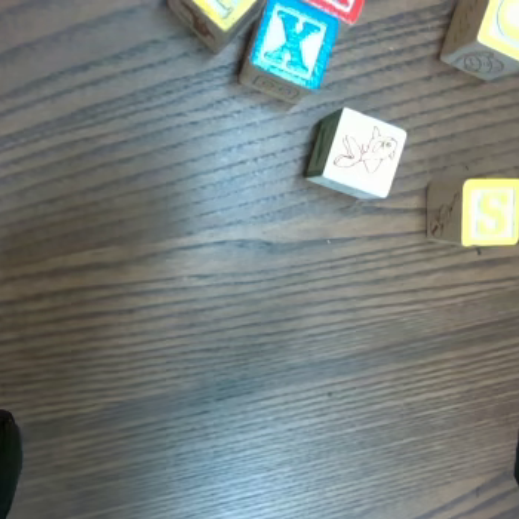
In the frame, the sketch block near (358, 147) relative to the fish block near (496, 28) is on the left.
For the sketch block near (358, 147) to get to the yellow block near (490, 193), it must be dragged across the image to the right.
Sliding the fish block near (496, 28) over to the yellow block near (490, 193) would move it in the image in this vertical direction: down.
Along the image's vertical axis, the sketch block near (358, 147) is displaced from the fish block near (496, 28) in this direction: down.
